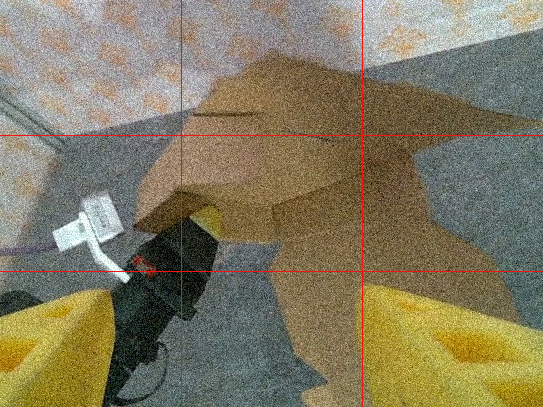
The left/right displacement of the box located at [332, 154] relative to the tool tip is 6.4cm right.
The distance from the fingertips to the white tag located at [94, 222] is 27.1cm.
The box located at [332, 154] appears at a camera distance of 26.0cm.
